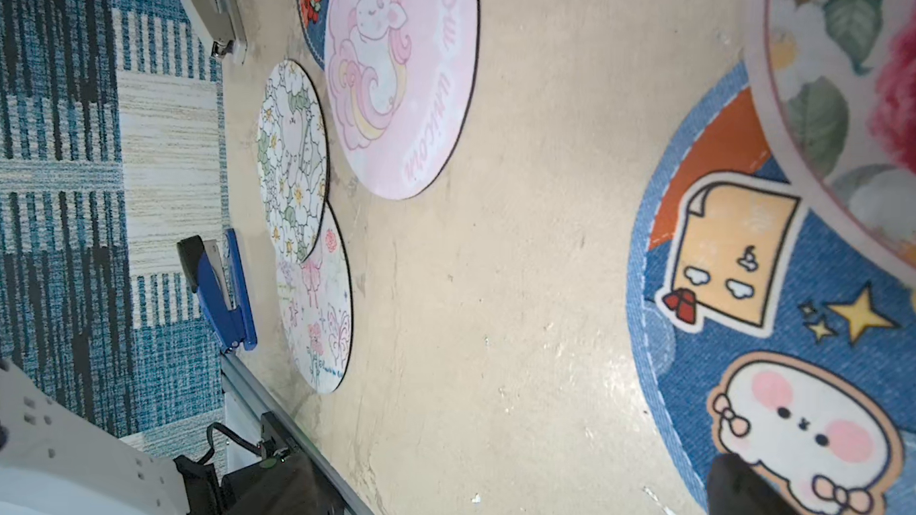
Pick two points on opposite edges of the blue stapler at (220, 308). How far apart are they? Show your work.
Physical span ≈ 13.5 cm
Edge pixels: (206, 241), (229, 350)
Span in pixels = sqrt((229 - 206)^2 + (350 - 241)^2) = 111 px
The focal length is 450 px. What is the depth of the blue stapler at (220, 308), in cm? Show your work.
Distance from the camera = focal length * physical span / span in pixels = 450 * 13.5 / 111 = 54.7 cm
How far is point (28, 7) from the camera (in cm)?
52.3
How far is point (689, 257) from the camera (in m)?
0.168
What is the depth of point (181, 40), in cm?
62.4
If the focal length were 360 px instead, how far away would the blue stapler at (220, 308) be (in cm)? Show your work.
Distance from the camera = focal length * physical span / span in pixels = 360 * 13.5 / 111 = 43.8 cm
